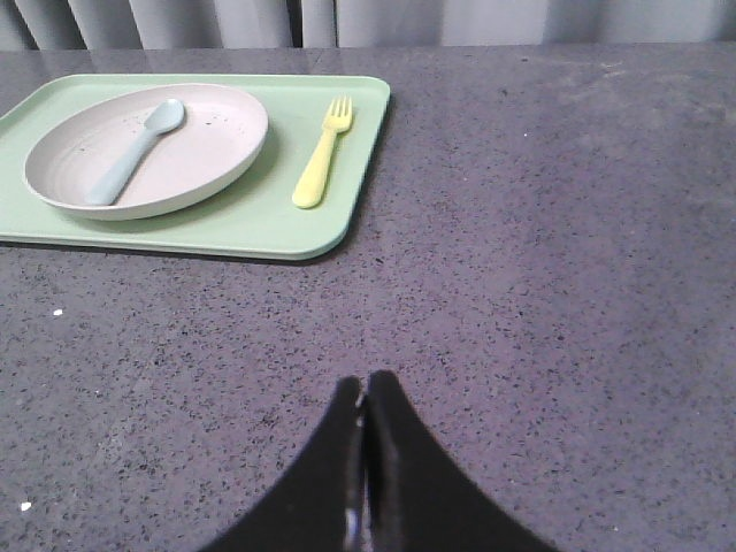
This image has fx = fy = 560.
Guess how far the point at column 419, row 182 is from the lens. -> Close to 17.5 in.
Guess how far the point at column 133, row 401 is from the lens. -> Close to 12.4 in.
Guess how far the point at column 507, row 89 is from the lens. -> Close to 21.5 in.
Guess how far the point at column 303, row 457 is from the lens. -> Close to 3.2 in.
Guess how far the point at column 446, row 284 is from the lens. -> Close to 14.2 in.
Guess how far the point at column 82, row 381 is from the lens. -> Close to 12.9 in.
